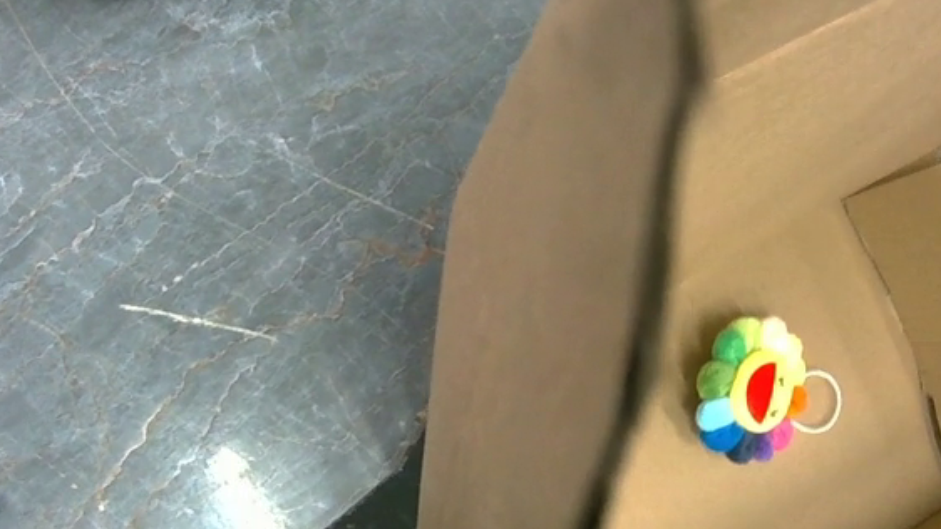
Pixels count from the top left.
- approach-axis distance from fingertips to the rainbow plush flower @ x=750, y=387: 10 cm
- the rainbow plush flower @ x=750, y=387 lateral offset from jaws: Right: 14 cm
